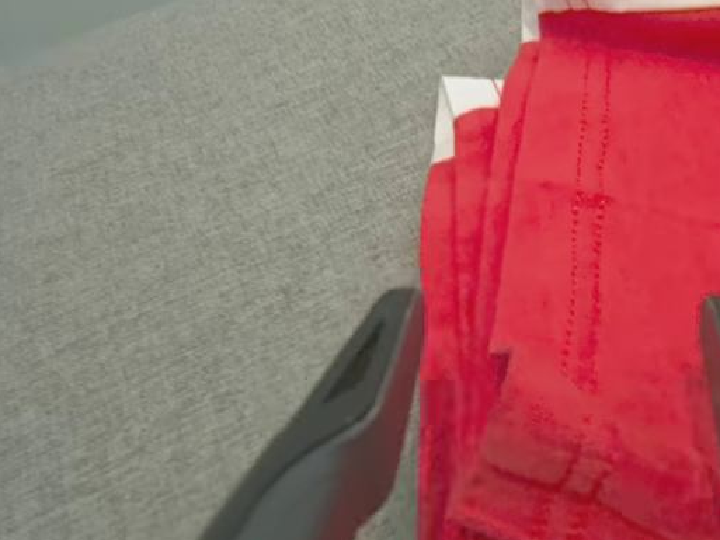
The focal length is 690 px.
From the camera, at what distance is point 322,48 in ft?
0.672

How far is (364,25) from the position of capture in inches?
8.15

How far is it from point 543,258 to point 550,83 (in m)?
0.054

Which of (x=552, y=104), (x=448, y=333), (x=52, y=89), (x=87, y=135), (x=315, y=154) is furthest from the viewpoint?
(x=52, y=89)

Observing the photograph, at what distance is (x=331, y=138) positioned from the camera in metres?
0.179

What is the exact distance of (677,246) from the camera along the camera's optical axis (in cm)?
12.5

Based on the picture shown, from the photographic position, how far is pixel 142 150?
194 mm

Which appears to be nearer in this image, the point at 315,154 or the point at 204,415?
the point at 204,415

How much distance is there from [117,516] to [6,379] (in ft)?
0.144

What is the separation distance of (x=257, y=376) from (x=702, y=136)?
10.8cm

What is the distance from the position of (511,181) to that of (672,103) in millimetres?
46

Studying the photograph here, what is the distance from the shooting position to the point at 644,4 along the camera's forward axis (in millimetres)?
160

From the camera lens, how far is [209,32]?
8.86 inches

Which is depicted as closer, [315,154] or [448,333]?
[448,333]

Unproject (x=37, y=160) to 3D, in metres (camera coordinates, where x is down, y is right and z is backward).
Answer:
(-0.029, -0.082, -0.202)

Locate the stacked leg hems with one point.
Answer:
[534, 470]

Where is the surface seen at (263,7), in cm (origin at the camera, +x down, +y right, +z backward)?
(-8.3, -2.9, -22.8)

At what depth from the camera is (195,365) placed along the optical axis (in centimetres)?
14.6
